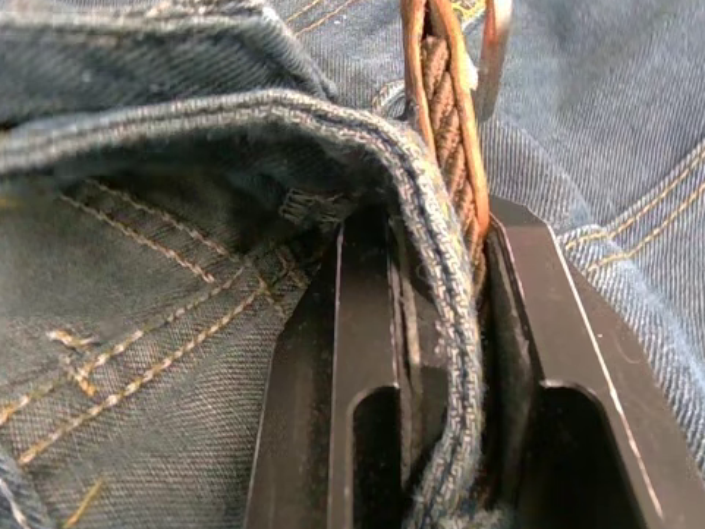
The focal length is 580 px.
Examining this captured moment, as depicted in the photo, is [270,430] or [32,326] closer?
[270,430]

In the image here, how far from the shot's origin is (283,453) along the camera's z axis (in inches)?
2.24

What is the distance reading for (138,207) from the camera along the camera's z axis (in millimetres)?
99

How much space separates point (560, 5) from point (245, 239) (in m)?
0.113

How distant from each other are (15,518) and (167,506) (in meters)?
0.018

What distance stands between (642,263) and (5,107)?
0.106 metres

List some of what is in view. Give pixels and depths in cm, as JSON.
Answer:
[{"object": "silver buckle", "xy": [497, 18], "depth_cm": 7.8}]

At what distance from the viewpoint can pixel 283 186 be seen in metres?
0.093

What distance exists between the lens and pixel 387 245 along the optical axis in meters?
0.071

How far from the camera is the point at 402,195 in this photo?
0.218ft

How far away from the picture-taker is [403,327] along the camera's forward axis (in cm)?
6.5

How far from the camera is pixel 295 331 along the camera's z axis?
6.6cm

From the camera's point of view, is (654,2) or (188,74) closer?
(188,74)

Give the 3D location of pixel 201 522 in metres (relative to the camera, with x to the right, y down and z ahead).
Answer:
(-0.020, 0.035, 0.080)

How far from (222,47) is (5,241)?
52 millimetres

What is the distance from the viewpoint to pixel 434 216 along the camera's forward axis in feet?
0.213

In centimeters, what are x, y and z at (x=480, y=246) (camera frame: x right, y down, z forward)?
(1.6, -0.2, 7.2)

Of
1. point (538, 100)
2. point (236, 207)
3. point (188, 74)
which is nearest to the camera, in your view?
point (188, 74)
